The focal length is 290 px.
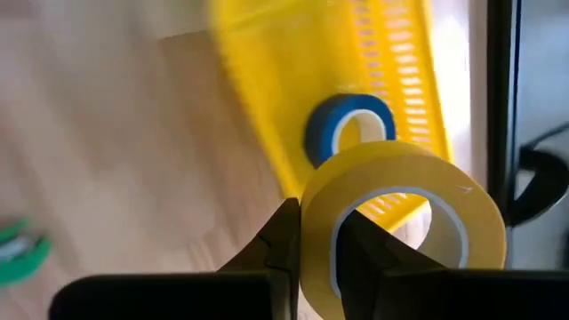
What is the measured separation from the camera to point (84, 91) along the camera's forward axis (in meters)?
0.144

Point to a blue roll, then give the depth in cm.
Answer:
[350,124], 20.1 cm

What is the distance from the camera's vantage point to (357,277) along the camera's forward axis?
2.81 inches

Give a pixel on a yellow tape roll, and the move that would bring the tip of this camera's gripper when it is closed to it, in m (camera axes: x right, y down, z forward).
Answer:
(401, 213), offset (0.059, 0.015, 0.072)

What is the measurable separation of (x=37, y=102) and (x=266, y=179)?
12.8 centimetres

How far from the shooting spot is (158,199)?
0.171 metres

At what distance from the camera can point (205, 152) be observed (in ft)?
0.579

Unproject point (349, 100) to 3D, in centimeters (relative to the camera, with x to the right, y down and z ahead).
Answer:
(3.7, -3.7, 18.2)

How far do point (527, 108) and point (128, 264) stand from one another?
1.235ft

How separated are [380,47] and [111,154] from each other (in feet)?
0.572

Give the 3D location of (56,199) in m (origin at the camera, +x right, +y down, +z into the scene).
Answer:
(-0.122, 0.021, 0.148)

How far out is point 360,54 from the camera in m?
0.199

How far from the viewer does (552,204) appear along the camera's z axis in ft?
0.937

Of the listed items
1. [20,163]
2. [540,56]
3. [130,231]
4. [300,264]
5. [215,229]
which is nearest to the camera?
[300,264]

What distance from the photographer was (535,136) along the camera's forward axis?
0.312 m

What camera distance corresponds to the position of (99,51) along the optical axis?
0.468ft

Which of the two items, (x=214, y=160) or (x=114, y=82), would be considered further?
(x=214, y=160)

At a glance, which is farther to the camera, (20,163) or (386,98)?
(386,98)

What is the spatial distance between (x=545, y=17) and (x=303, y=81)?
0.817 ft
